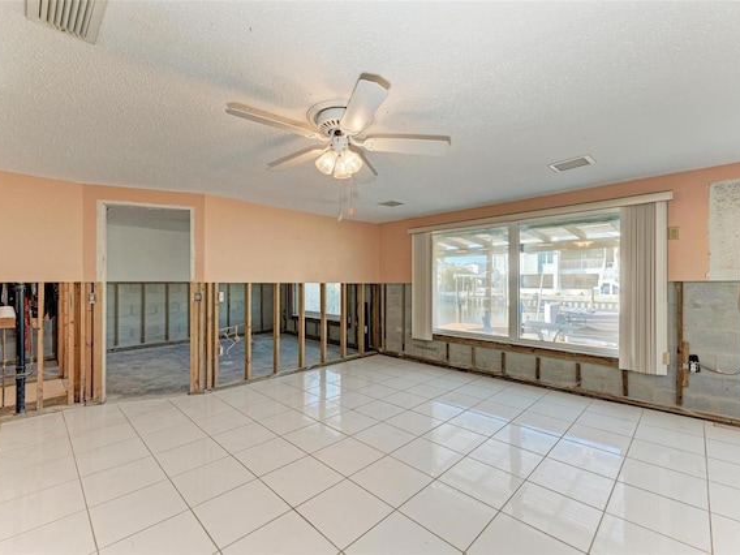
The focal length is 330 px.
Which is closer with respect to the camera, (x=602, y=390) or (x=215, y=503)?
(x=215, y=503)

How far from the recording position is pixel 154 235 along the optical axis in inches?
278

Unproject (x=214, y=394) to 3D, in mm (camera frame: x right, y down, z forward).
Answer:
(-1978, 1476, 4129)

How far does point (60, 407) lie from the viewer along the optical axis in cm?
352

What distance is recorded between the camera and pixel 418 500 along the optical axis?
2177 mm

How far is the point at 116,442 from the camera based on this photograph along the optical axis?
2.82 meters

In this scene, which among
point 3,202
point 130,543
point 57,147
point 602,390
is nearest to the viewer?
point 130,543

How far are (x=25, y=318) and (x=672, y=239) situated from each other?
23.5 ft

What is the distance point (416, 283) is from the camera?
5.90 metres

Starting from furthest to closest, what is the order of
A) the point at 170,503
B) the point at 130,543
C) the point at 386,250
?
1. the point at 386,250
2. the point at 170,503
3. the point at 130,543

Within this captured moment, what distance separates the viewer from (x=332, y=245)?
19.1 feet

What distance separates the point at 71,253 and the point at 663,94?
5.43 metres

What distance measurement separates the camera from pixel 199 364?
4194 mm

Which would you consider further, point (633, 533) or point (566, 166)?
point (566, 166)

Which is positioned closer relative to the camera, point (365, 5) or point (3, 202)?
point (365, 5)

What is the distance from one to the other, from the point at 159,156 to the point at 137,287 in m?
5.16

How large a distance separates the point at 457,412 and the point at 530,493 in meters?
1.37

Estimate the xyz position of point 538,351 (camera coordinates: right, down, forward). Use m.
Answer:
(2.28, 1.00, 4.61)

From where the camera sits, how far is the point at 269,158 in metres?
3.03

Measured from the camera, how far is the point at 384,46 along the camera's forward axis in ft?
5.27

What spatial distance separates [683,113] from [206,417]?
4.73 meters

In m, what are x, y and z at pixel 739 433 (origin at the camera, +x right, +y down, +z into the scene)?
(3.40, 1.44, 3.21)

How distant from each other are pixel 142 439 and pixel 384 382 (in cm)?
290
